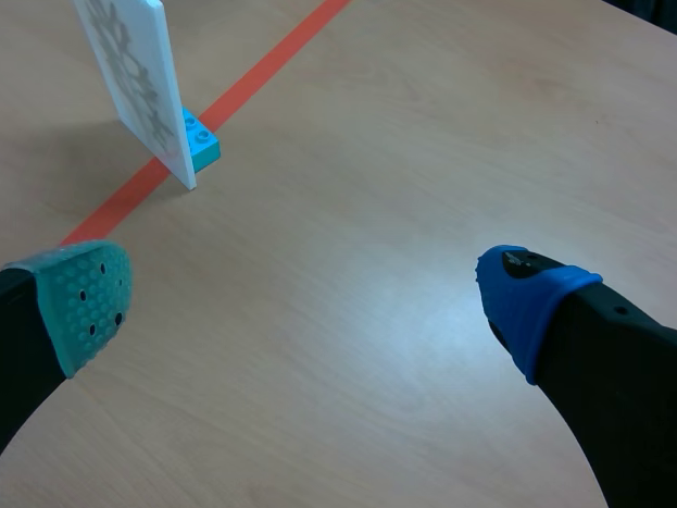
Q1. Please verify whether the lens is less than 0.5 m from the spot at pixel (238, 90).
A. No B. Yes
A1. B. Yes

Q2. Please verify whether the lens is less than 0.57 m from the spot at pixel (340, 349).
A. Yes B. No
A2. A. Yes

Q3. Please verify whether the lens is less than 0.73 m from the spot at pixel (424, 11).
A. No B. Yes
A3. B. Yes

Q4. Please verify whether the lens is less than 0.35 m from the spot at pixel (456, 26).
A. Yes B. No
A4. B. No

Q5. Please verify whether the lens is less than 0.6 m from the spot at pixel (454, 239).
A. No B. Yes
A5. B. Yes

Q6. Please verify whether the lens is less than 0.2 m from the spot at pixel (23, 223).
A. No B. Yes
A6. A. No

